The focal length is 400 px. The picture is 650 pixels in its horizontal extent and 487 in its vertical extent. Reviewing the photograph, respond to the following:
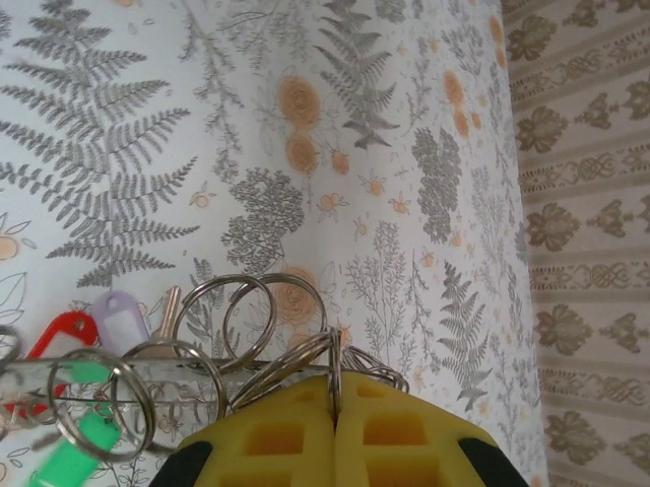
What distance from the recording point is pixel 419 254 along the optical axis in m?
0.38

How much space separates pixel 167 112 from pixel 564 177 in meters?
0.52

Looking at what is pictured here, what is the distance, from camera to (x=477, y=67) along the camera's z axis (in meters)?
0.51

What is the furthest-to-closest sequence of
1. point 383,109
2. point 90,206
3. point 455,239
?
point 455,239 > point 383,109 > point 90,206

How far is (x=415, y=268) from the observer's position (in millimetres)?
377

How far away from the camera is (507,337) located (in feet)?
1.58

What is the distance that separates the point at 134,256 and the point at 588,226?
1.785 ft

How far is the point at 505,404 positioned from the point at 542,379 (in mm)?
137

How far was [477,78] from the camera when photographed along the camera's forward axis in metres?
0.51

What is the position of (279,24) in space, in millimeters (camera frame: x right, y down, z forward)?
(-37, -167, 301)

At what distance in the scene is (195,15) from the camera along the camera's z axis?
0.26 metres

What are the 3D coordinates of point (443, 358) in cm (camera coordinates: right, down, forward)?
(11.4, 11.4, 39.0)

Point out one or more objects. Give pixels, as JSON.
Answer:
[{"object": "keyring", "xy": [54, 406]}]

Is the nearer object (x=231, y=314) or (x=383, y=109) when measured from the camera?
(x=231, y=314)

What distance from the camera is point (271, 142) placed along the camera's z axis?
0.28 m

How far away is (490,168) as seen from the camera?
1.638 ft

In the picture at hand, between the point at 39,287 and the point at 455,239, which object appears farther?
the point at 455,239

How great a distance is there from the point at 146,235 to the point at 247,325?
0.272ft
